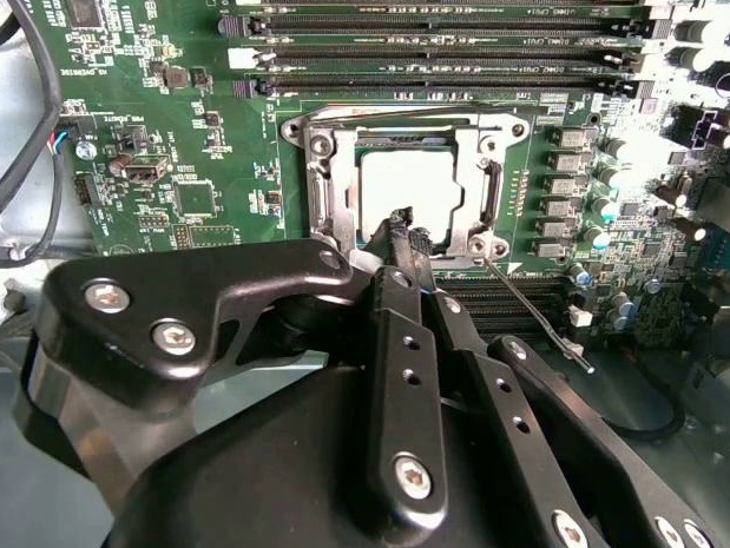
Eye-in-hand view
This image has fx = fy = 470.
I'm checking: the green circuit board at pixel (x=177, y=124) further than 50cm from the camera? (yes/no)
no
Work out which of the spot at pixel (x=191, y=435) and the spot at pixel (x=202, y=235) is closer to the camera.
It's the spot at pixel (x=191, y=435).
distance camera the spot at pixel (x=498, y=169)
About 19.7cm.
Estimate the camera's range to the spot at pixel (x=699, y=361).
It's about 21.5cm away.
